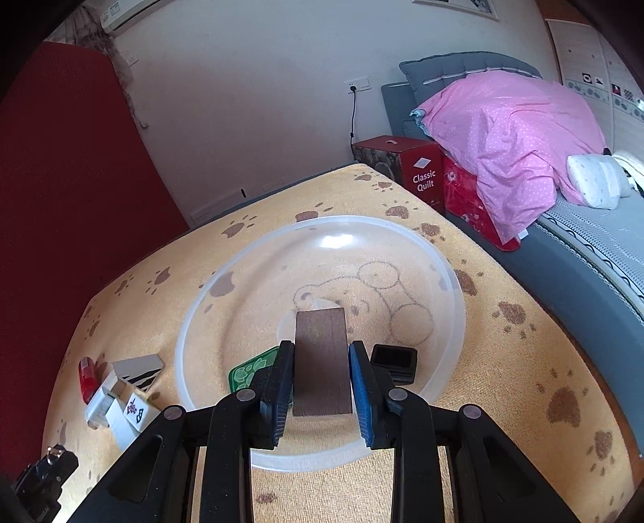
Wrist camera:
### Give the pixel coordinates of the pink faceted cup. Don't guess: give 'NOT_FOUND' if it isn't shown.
NOT_FOUND

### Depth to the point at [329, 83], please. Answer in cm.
116.7 centimeters

